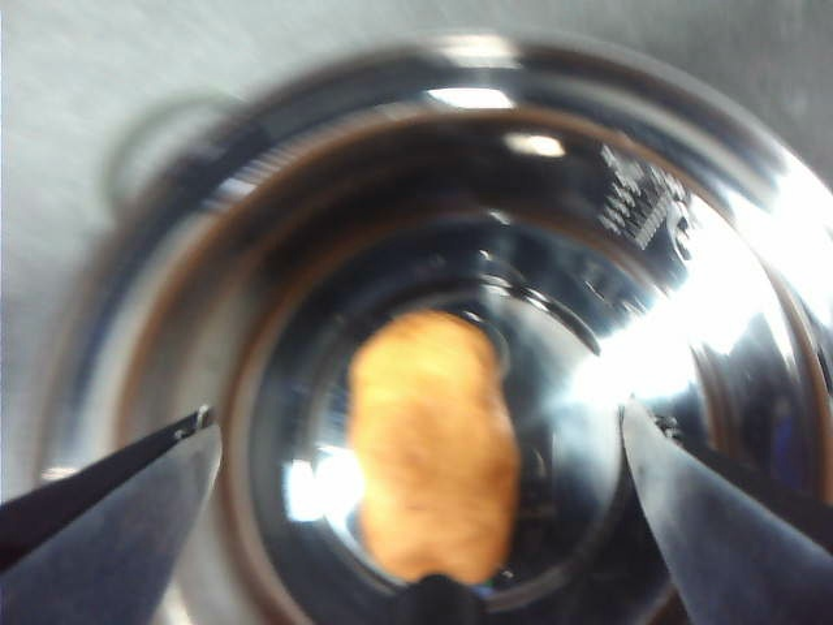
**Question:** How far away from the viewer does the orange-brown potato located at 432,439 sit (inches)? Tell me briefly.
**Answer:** The depth is 7.3 inches.

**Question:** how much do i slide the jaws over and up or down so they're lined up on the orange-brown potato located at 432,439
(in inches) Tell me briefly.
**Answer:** 0.1 inches right and 1.3 inches down, then it's aligned.

